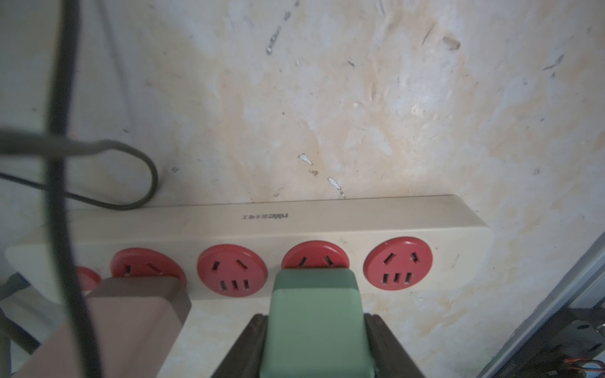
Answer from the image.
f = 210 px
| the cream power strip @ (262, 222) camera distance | 4.2 inches |
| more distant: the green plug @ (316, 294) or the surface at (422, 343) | the surface at (422, 343) |
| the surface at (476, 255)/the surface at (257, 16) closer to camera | the surface at (257, 16) |
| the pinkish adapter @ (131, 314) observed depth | 3.6 inches |
